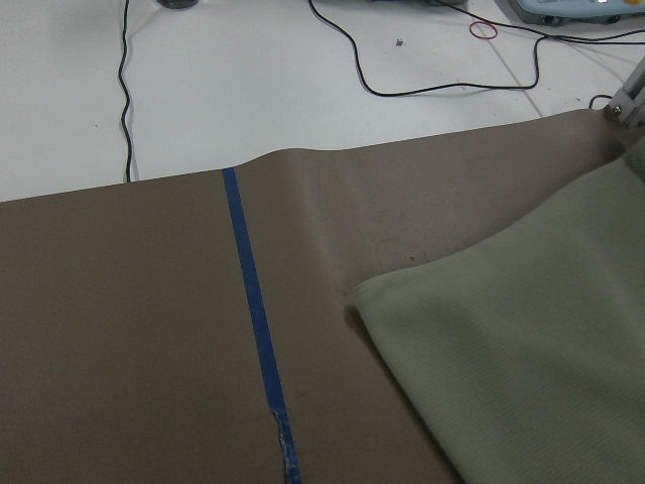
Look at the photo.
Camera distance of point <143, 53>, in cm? 61.4 centimetres.
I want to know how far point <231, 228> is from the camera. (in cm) 35.7 centimetres.
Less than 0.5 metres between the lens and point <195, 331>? Yes.
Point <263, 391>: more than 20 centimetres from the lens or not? Yes.
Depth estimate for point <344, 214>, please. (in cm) 37.0 centimetres.
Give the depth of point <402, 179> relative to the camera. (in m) 0.392 metres.
